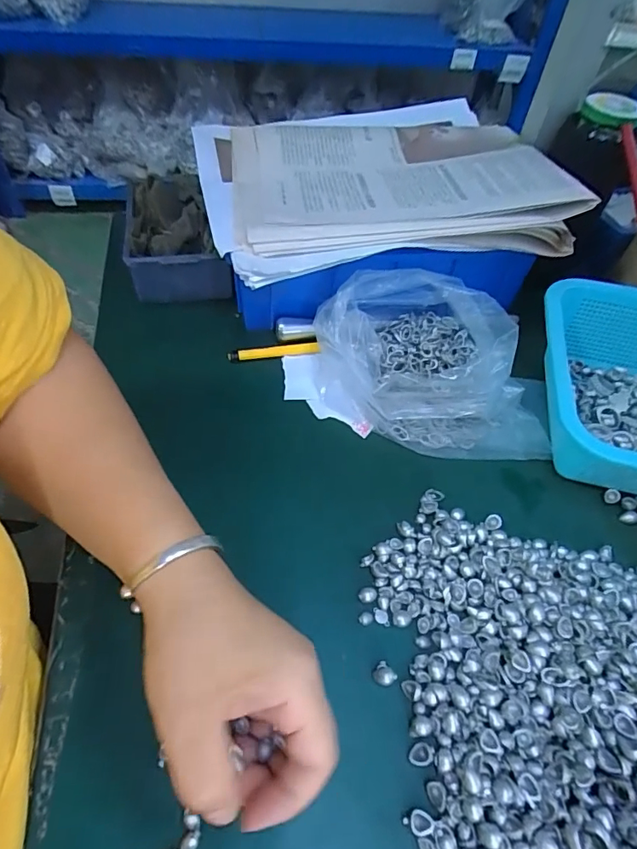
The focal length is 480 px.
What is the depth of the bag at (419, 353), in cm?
39.1
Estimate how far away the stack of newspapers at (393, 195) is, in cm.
43.4
